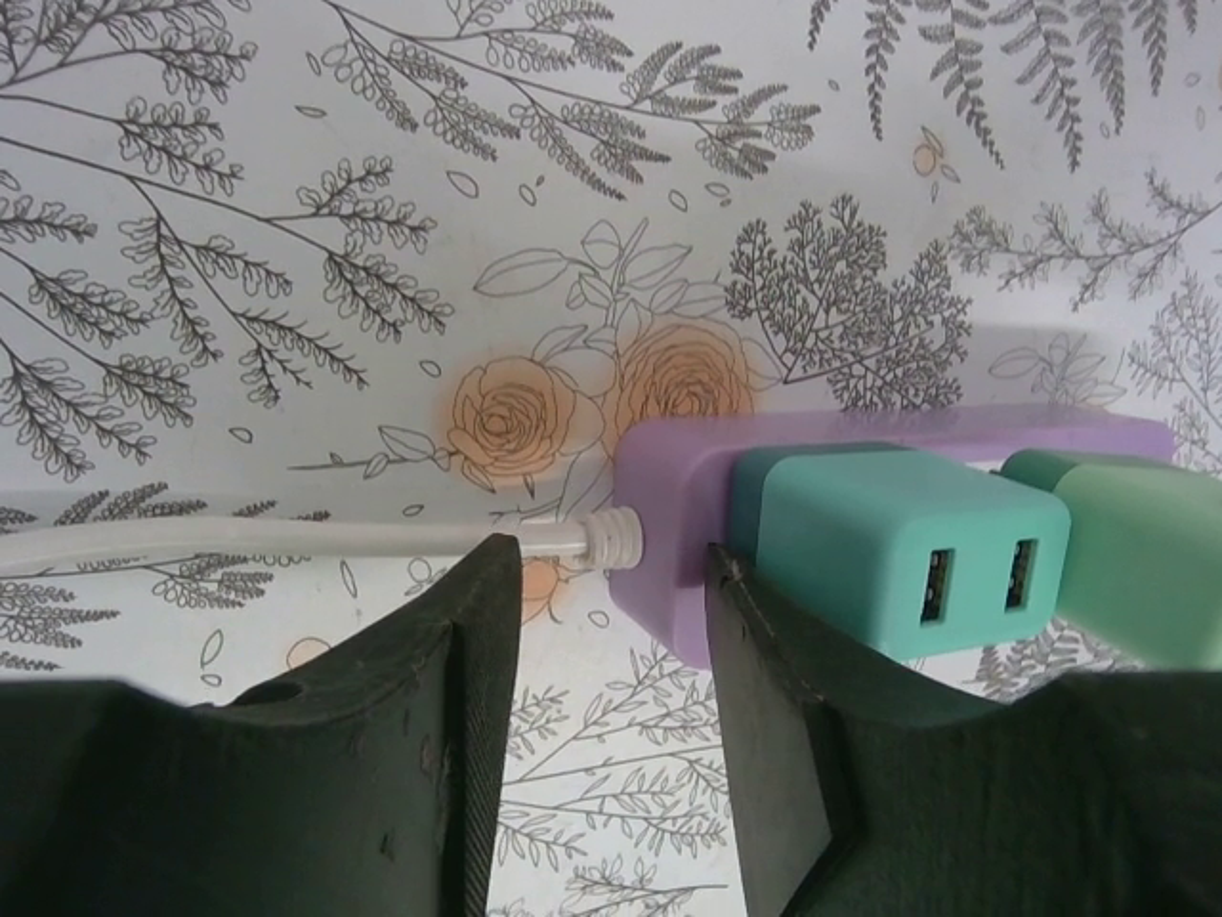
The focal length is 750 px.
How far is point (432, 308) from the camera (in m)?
0.150
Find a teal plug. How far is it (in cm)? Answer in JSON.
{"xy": [919, 553], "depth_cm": 11.1}
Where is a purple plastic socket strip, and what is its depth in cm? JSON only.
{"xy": [673, 463], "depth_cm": 15.1}
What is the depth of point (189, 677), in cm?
14.7
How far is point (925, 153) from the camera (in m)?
0.189
